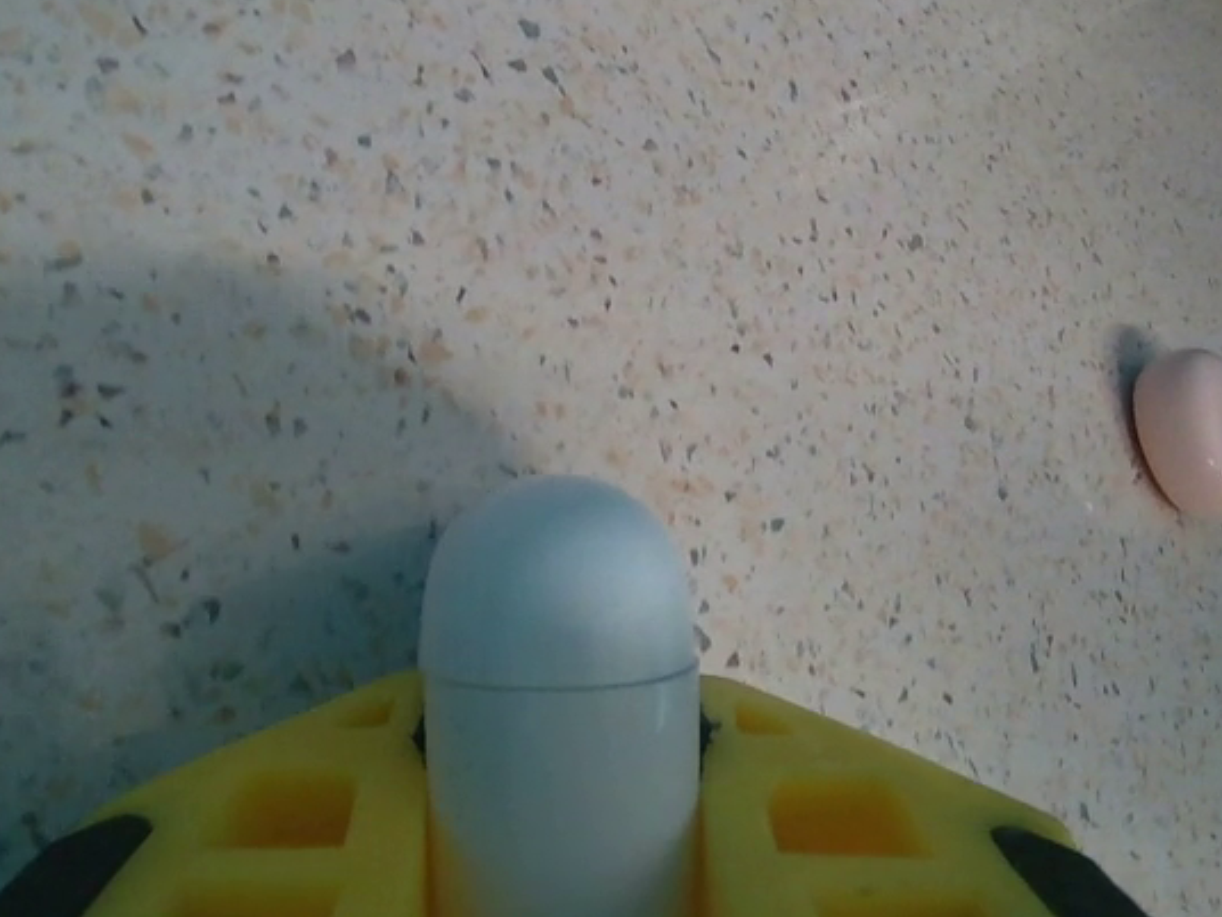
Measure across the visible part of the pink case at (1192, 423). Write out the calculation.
Actual size ~ 4.8 cm
Opposite edges: (1172, 352), (1220, 521)
Size in pixels = sqrt((1220 - 1172)**2 + (521 - 352)**2) = 176 px
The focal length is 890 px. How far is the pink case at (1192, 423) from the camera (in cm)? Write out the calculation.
Depth = focal length * actual size / size in pixels = 890 * 4.8 / 176 = 24.3 cm
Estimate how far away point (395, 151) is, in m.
0.130
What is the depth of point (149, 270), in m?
0.105
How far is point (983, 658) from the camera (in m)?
0.179
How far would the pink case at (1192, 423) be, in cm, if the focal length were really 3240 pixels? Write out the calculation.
Depth = focal length * actual size / size in pixels = 3240 * 4.8 / 176 = 88.4 cm
